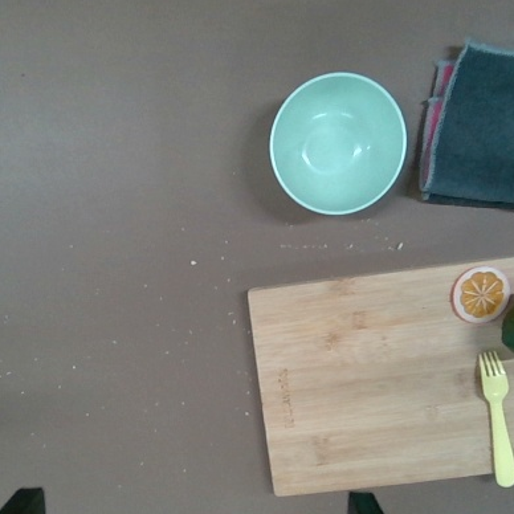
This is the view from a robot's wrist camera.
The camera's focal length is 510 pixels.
Question: Does the blue bowl stretch wider than 0.3 meters?
Answer: No.

Question: How far away from the viewer does the cutting board sit?
Answer: Approximately 0.541 meters.

